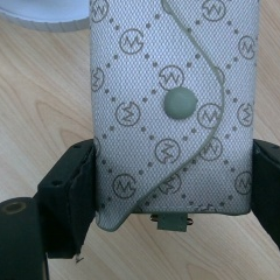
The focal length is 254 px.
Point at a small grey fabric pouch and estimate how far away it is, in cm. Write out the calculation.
Pixel: (173, 110)
Opposite edges: (93, 115), (252, 115)
Apparent span = 252 - 93 = 159 px
Physical span ≈ 5.3 cm
Distance = focal length × physical span / apparent span = 254 × 5.3 / 159 = 8.5 cm
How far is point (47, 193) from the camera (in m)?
0.065
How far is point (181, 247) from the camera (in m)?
0.206
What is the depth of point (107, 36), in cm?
8.0
